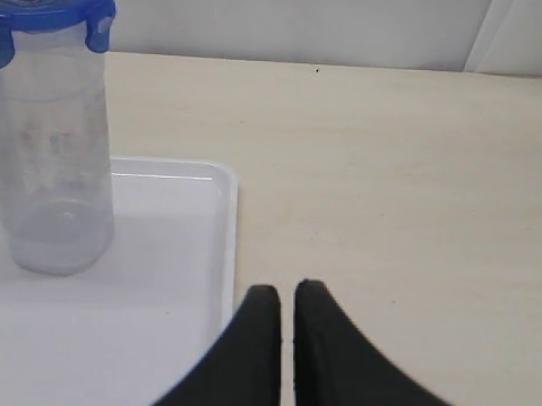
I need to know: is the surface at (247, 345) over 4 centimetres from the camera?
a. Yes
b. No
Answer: a.
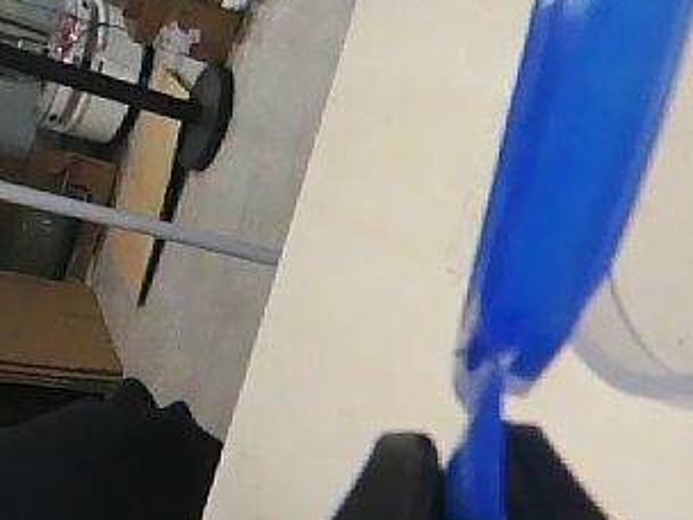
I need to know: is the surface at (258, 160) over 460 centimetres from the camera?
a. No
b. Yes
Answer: a.
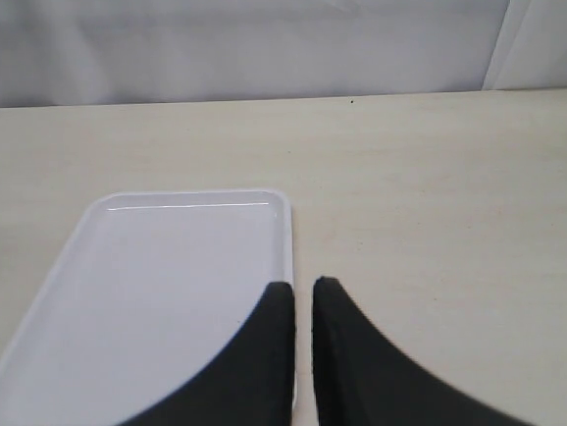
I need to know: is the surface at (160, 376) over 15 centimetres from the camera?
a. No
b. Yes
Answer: b.
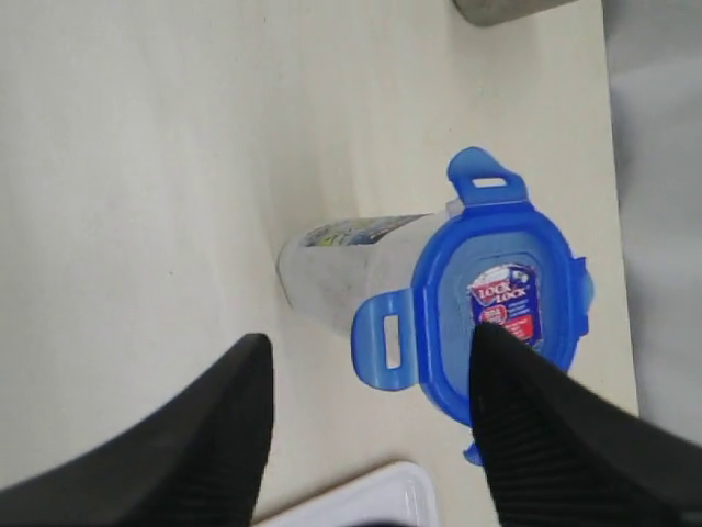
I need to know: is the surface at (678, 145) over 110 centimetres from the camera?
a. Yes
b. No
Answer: b.
